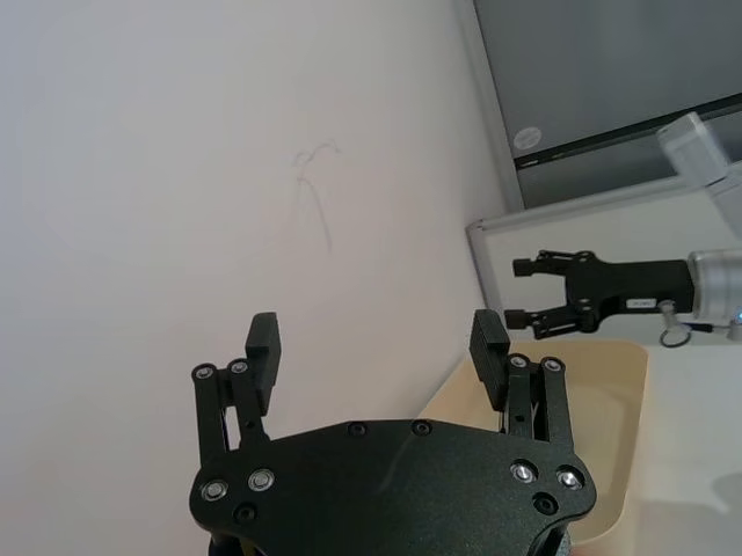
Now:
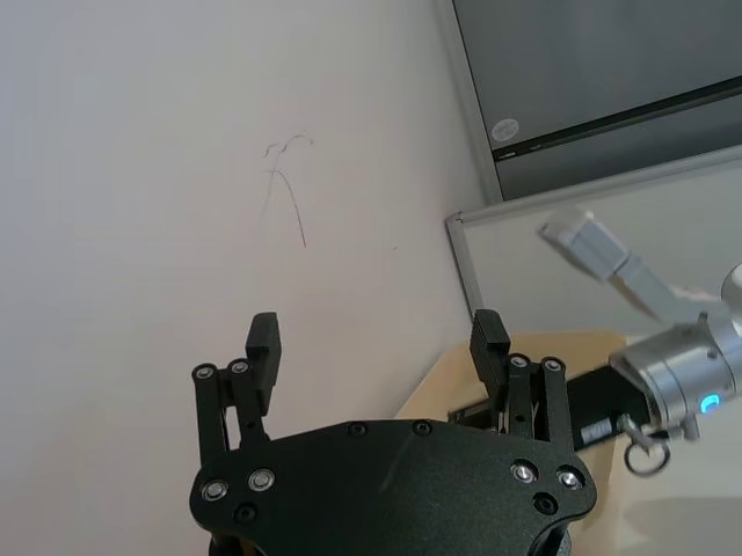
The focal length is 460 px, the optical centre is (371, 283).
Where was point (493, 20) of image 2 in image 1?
[516, 29]
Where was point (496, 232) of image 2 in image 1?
[518, 239]
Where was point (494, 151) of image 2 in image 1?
[516, 159]
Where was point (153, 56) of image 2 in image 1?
[191, 71]
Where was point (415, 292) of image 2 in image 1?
[436, 298]
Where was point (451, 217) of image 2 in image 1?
[472, 224]
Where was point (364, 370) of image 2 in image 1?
[385, 374]
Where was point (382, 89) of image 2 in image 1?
[406, 99]
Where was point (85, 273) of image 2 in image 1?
[125, 276]
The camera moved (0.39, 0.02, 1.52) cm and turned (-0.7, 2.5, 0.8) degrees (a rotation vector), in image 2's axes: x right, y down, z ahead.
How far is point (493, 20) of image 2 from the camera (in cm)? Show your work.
Same point in image 1: (516, 29)
Lens distortion: small
With the camera's turn undone = (516, 29) rotated by (0.7, -2.5, -0.8) degrees = (492, 23)
Shift in y = 23 - 20 = 3 px, too small to triangulate
Depth by eye ≈ 100.7 cm
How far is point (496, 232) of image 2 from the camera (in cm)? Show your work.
Same point in image 1: (518, 239)
Lens distortion: small
With the camera's turn undone = (518, 239) rotated by (0.7, -2.5, -0.8) degrees = (496, 232)
Shift in x = 496 - 496 = 0 px, too small to triangulate
Depth by eye ≈ 88.9 cm
